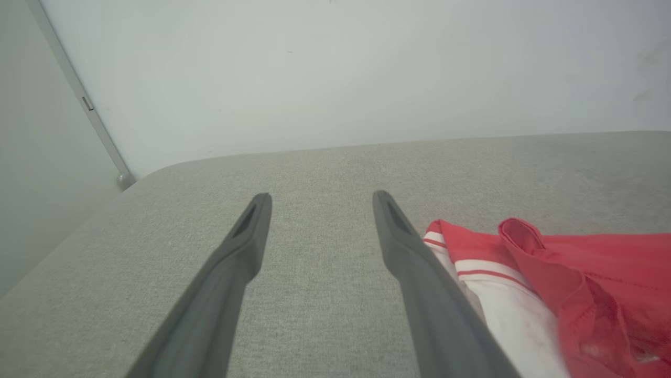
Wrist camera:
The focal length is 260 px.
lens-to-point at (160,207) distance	36.4 centimeters
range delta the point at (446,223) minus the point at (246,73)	-38.0 centimeters
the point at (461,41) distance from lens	56.7 centimeters
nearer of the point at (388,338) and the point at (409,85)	the point at (388,338)
